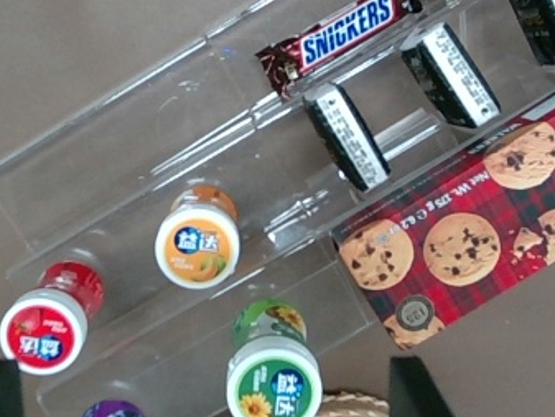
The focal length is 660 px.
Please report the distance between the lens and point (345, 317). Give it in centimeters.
About 49.3cm from the camera.
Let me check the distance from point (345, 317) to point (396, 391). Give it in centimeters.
~36.1cm
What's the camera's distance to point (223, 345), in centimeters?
The camera is 54.7cm from point (223, 345).
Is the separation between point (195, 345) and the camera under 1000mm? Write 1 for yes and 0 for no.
1
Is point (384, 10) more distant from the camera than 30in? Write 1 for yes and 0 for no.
0
